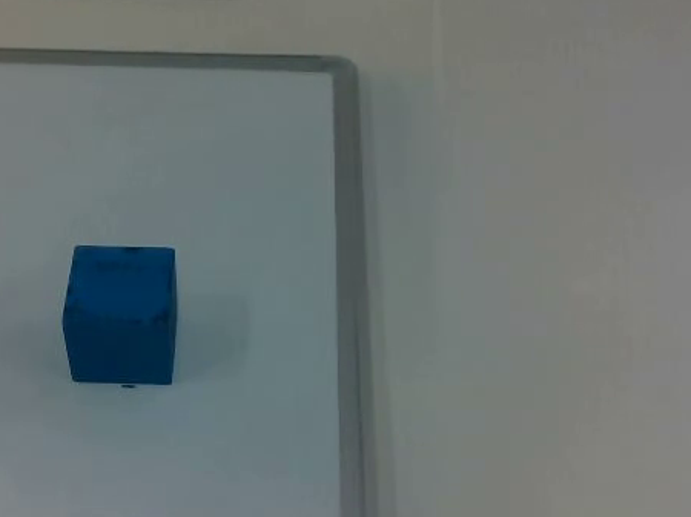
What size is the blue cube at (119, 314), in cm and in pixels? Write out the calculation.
Physical span ≈ 6.7 cm
Edge pixels: (119, 247), (119, 382)
Span in the image = 382 − 247 = 135 px
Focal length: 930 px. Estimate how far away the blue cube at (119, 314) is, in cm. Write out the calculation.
Distance = focal length × physical span ÷ span in the image = 930 × 6.7 ÷ 135 = 46.2 cm
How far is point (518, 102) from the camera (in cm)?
60.9
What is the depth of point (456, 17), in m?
0.67
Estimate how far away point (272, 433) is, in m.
0.45
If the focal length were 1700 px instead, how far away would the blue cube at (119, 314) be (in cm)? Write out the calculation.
Distance = focal length × physical span ÷ span in the image = 1700 × 6.7 ÷ 135 = 84.4 cm
